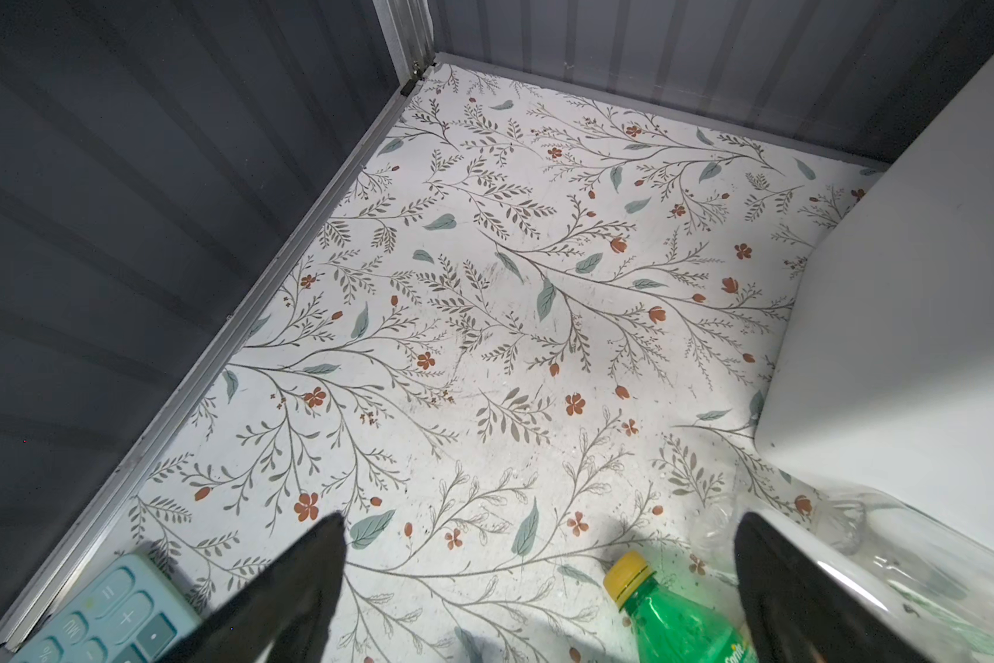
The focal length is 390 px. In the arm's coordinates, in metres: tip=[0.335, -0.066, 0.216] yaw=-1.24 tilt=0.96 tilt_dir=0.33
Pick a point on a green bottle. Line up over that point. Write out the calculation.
Green bottle: pixel (683, 632)
Spot straight below the gripper: (535, 540)
Gap right in the image ≈ 0.081 m
Gap up in the image ≈ -0.042 m
Image right, in the arm's axes = (cos(yaw), sin(yaw)) = (cos(-1.24), sin(-1.24)) = (0.325, -0.946)
Image up, in the arm's axes = (-sin(yaw), cos(yaw)) = (0.946, 0.325)
Move = gap right * image right + gap up * image up = 0.081 * (0.325, -0.946) + (-0.042) * (0.946, 0.325) = (-0.013, -0.090) m
Goal = tip + move = (0.335, -0.066) + (-0.013, -0.090) = (0.322, -0.156) m
Distance to move = sqrt((-0.013)^2 + (-0.090)^2) = 0.091 m
Lined up before the move (within 0.02 m)? 0.091 >= 0.02, so no
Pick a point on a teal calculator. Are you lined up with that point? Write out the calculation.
Teal calculator: pixel (131, 615)
Spot straight below the gripper: (535, 540)
Gap right in the image ≈ -0.251 m
Gap up in the image ≈ -0.035 m
Image right, in the arm's axes = (cos(yaw), sin(yaw)) = (cos(-1.24), sin(-1.24)) = (0.325, -0.946)
Image up, in the arm's axes = (-sin(yaw), cos(yaw)) = (0.946, 0.325)
Move = gap right * image right + gap up * image up = -0.251 * (0.325, -0.946) + (-0.035) * (0.946, 0.325) = (-0.115, 0.226) m
Goal = tip + move = (0.335, -0.066) + (-0.115, 0.226) = (0.220, 0.160) m
Distance to move = sqrt((-0.115)^2 + 0.226^2) = 0.254 m
Lined up (within 0.02 m)? 0.254 >= 0.02, so no
